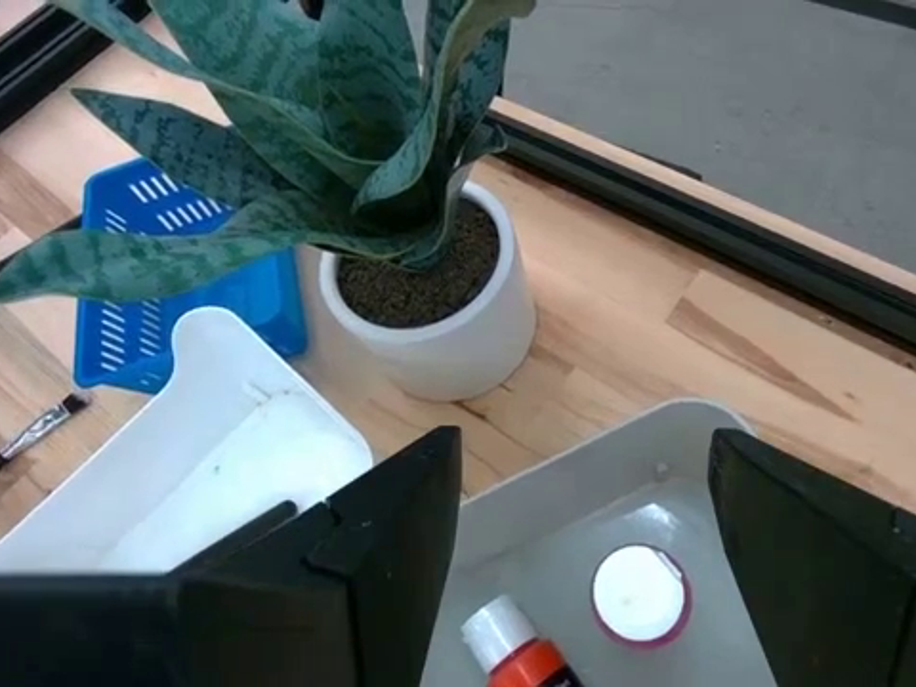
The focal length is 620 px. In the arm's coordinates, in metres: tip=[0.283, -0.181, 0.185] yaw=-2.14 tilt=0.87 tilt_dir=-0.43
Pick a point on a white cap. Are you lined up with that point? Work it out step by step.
White cap: pixel (497, 630)
Spot straight below the gripper: (614, 553)
Gap right in the image ~ -0.052 m
Gap up in the image ~ -0.017 m
Image right, in the arm's axes = (cos(yaw), sin(yaw)) = (cos(-2.14), sin(-2.14)) = (-0.539, -0.842)
Image up, in the arm's axes = (-sin(yaw), cos(yaw)) = (0.842, -0.539)
Move = gap right * image right + gap up * image up = -0.052 * (-0.539, -0.842) + (-0.017) * (0.842, -0.539) = (0.014, 0.053) m
New position = tip + move = (0.283, -0.181) + (0.014, 0.053) = (0.297, -0.128) m
Length of the move = sqrt(0.014**2 + 0.053**2) = 0.055 m
Lined up (within 0.02 m)? 0.055 >= 0.02, so no
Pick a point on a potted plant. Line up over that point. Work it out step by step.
Potted plant: pixel (361, 117)
Spot straight below the gripper: (614, 553)
Gap right in the image ~ -0.078 m
Gap up in the image ~ 0.145 m
Image right, in the arm's axes = (cos(yaw), sin(yaw)) = (cos(-2.14), sin(-2.14)) = (-0.539, -0.842)
Image up, in the arm's axes = (-sin(yaw), cos(yaw)) = (0.842, -0.539)
Move = gap right * image right + gap up * image up = -0.078 * (-0.539, -0.842) + 0.145 * (0.842, -0.539) = (0.164, -0.012) m
New position = tip + move = (0.283, -0.181) + (0.164, -0.012) = (0.447, -0.193) m
Length of the move = sqrt(0.164**2 + (-0.012)**2) = 0.164 m
Already lined up (within 0.02 m)? 0.164 >= 0.02, so no
